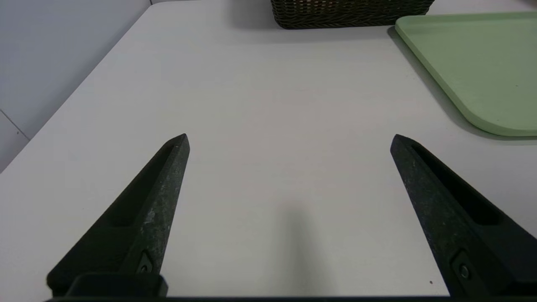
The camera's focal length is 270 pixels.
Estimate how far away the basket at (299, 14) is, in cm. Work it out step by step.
True span ≈ 22.8 cm
Opposite edges: (273, 14), (422, 14)
Span in the image = 422 - 273 = 149 px
Depth = focal length × true span / span in the image = 270 × 22.8 / 149 = 41.3 cm
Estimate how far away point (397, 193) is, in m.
0.21
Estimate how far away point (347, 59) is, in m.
0.35
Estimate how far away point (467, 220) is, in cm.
7.3
